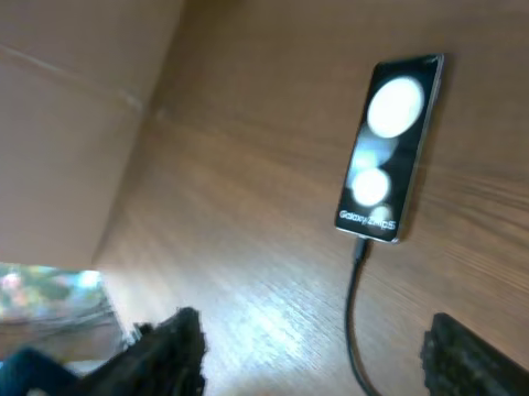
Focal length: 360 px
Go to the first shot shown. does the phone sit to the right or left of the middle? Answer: Right
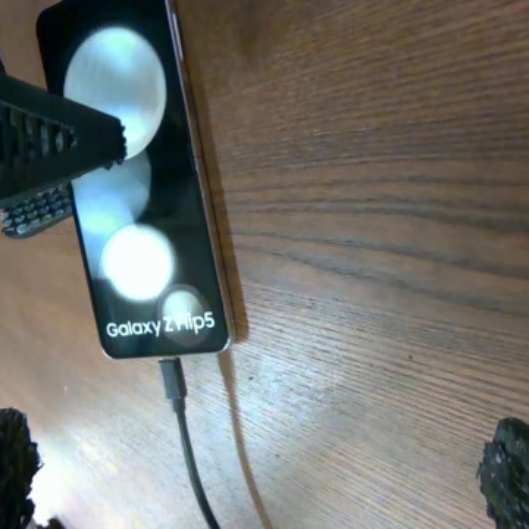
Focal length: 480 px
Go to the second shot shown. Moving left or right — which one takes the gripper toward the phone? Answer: Left
